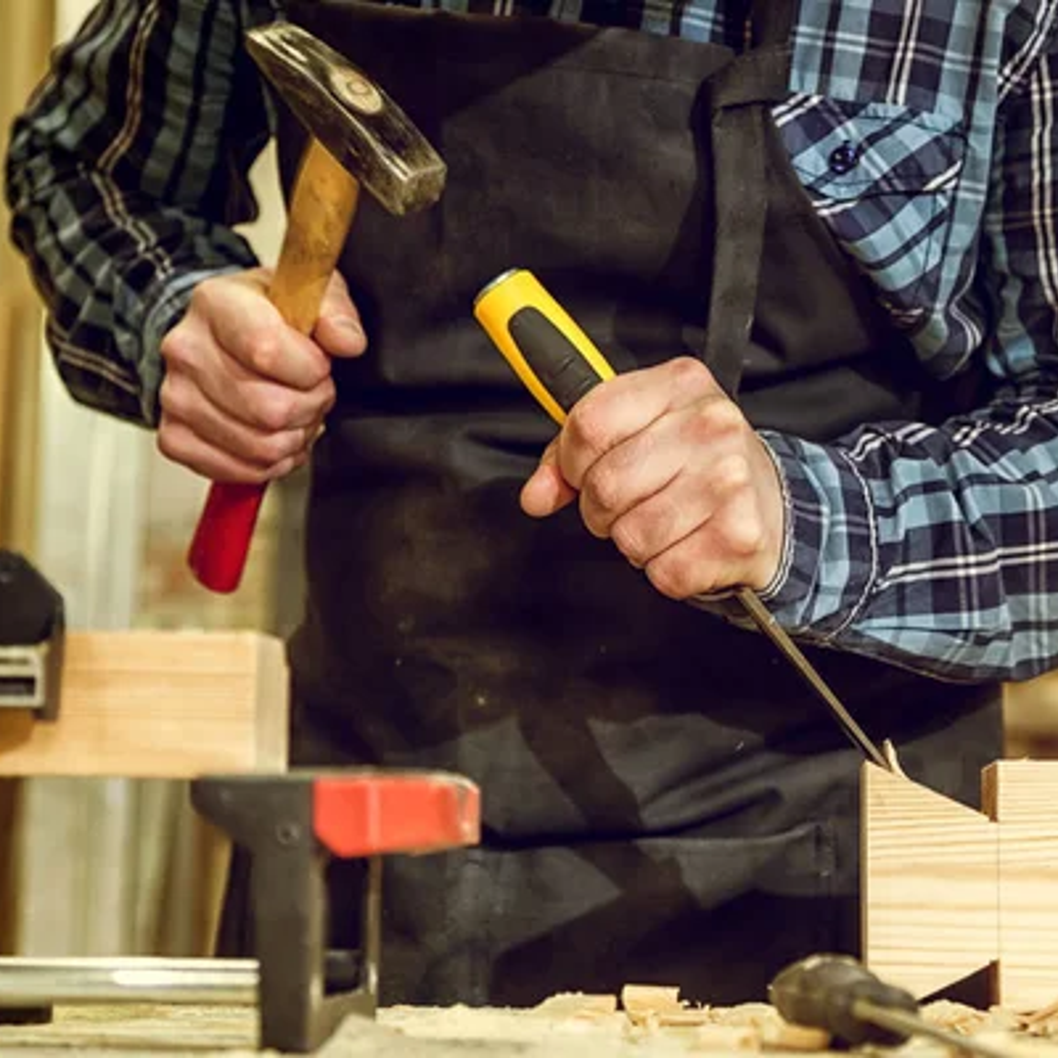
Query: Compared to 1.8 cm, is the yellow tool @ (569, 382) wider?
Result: yep
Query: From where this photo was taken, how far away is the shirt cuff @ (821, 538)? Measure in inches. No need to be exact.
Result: 51 in
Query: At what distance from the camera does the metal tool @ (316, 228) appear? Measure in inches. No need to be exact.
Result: 52 in
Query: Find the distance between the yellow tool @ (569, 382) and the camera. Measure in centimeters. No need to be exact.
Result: 126 cm
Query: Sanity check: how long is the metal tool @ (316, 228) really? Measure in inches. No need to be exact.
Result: 10 in
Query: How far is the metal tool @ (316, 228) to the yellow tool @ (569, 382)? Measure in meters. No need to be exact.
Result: 0.17 m
